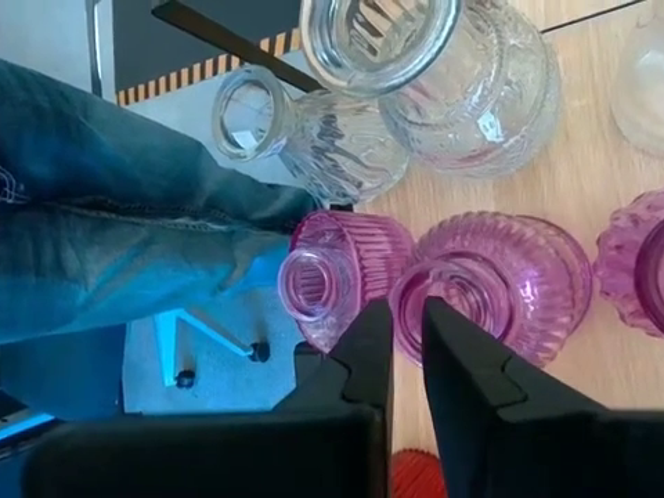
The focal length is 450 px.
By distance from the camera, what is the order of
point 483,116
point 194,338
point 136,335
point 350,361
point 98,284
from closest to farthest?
1. point 350,361
2. point 483,116
3. point 98,284
4. point 194,338
5. point 136,335

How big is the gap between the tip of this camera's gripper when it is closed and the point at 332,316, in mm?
92

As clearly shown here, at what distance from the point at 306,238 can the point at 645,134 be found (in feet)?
0.527

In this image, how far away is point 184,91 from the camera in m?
1.787

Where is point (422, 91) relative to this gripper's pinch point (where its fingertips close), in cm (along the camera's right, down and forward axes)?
(1.3, -7.0, 3.6)

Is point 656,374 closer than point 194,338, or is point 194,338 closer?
point 656,374

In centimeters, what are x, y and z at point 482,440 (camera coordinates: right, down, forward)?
(2.2, 2.8, 6.5)

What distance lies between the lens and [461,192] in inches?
9.47

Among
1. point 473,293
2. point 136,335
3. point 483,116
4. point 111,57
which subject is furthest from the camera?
point 111,57

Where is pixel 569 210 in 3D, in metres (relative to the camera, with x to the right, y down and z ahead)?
(0.116, -0.019, 0.211)

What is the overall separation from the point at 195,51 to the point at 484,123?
6.125ft

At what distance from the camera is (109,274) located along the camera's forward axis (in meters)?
0.700

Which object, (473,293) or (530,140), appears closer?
(473,293)

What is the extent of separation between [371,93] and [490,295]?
65 millimetres

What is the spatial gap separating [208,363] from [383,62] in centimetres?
158.0

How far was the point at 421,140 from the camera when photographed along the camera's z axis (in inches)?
6.88

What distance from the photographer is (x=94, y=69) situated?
2.129 meters

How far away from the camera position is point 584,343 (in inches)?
8.20

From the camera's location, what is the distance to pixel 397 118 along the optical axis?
0.171 metres

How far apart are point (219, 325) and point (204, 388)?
0.821 feet

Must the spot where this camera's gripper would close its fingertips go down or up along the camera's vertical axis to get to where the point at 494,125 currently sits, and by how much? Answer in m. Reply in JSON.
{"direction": "up", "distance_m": 0.064}

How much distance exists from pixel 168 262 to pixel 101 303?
5.10 inches

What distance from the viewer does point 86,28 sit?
7.055 feet

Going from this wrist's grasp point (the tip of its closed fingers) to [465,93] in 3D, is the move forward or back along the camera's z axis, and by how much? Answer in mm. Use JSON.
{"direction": "forward", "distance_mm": 40}

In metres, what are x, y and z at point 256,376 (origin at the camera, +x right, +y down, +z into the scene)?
(-0.240, 0.413, 1.464)

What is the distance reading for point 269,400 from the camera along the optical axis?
1.442 meters

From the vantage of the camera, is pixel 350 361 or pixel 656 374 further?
pixel 656 374
